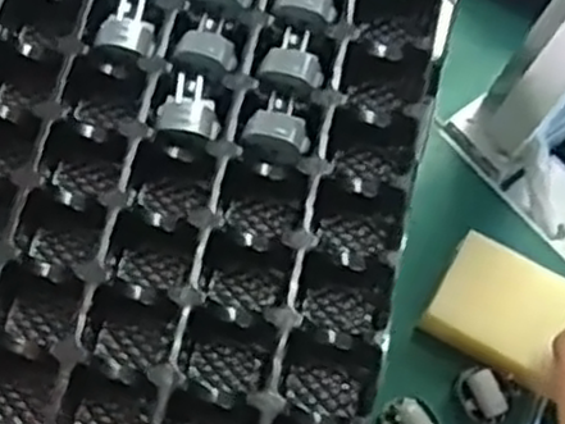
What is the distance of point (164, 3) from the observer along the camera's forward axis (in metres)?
0.39

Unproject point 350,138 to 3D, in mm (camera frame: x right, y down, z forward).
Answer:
(26, -30, 370)

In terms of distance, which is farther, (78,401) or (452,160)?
(452,160)

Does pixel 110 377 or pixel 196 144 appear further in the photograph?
pixel 196 144

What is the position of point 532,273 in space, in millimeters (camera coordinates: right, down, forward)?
(116, 29, 448)

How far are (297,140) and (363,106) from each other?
0.097 ft

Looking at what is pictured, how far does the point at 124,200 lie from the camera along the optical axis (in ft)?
1.13

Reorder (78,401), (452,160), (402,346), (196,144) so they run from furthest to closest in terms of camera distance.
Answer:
(452,160) > (402,346) > (196,144) > (78,401)

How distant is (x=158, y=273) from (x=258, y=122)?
7.6cm

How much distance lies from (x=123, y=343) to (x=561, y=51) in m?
0.23

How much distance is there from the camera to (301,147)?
14.66 inches

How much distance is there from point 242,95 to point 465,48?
0.19 metres

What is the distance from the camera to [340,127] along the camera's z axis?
1.210 feet

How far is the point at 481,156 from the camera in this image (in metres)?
0.49

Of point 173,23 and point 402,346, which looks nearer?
point 173,23

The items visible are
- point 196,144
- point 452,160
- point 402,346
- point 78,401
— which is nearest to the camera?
point 78,401

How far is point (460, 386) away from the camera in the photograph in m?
0.44

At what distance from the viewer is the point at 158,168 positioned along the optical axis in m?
0.37

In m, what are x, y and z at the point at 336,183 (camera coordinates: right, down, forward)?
(0.020, -0.011, 0.361)

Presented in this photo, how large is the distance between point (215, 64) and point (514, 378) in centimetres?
20.0

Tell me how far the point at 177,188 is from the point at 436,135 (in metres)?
0.18

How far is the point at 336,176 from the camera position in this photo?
360 mm

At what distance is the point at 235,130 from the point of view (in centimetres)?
36.7
